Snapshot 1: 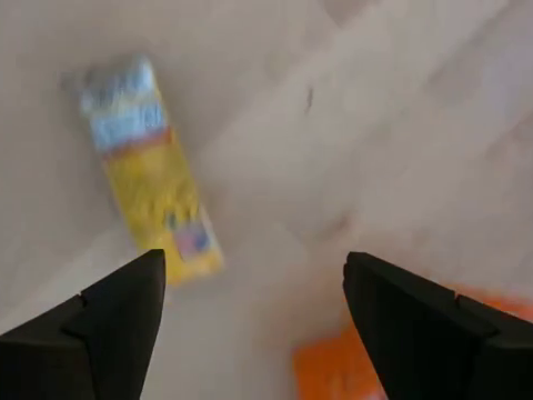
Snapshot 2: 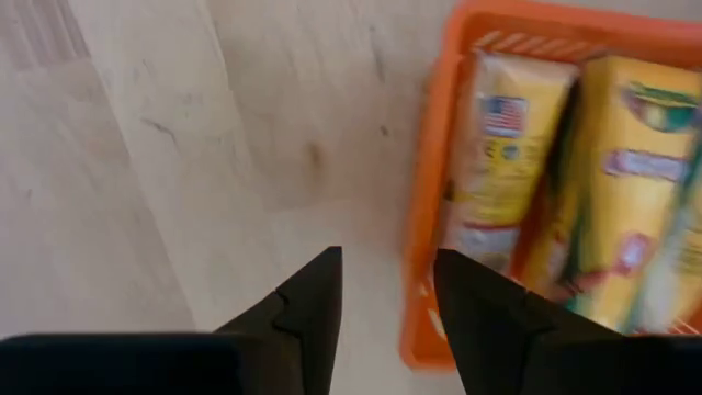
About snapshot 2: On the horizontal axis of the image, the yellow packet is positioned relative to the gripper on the right.
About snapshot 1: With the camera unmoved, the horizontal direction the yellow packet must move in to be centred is right.
